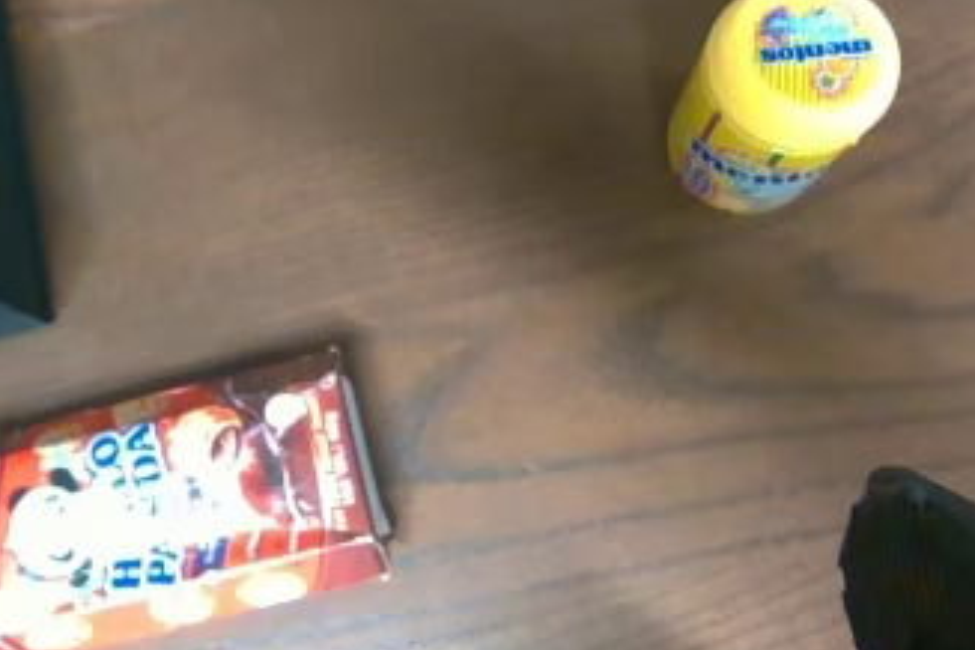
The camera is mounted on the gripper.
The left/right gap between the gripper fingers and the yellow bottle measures 0.128 m right.
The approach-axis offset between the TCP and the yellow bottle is 0.208 m.
